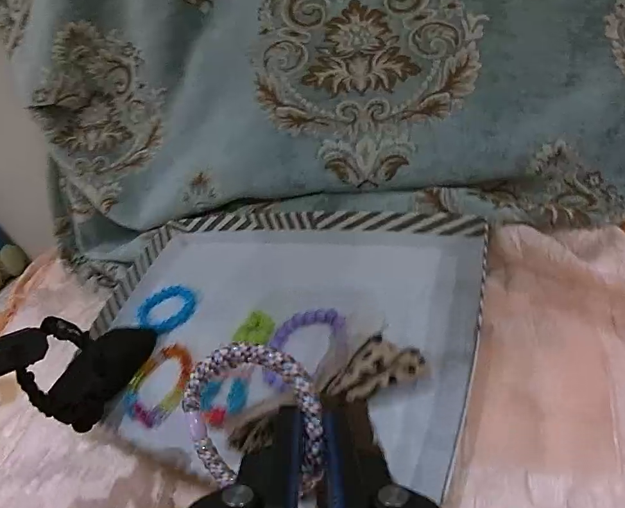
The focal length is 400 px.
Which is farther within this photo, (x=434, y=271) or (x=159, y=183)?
(x=159, y=183)

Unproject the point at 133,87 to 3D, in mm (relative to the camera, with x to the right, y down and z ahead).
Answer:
(-200, -198, 390)

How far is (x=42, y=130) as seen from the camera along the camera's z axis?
0.372 meters

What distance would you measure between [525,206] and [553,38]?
148mm

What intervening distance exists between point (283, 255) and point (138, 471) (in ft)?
0.711

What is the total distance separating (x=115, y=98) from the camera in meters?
0.405

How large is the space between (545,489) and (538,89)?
0.288 metres

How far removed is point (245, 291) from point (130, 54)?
304 mm

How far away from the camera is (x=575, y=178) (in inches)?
11.15

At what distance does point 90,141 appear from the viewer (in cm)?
40.6

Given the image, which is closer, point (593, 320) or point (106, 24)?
point (593, 320)

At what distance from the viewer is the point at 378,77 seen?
0.309m

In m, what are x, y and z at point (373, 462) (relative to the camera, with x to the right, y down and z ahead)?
(0.015, 0.051, 0.086)

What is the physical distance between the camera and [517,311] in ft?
0.818

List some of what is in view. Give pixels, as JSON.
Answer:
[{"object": "speckled lilac bangle", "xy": [253, 366]}]

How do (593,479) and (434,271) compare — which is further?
(434,271)

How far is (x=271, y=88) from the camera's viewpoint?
1.096 feet

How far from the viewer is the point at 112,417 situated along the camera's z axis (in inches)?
11.07
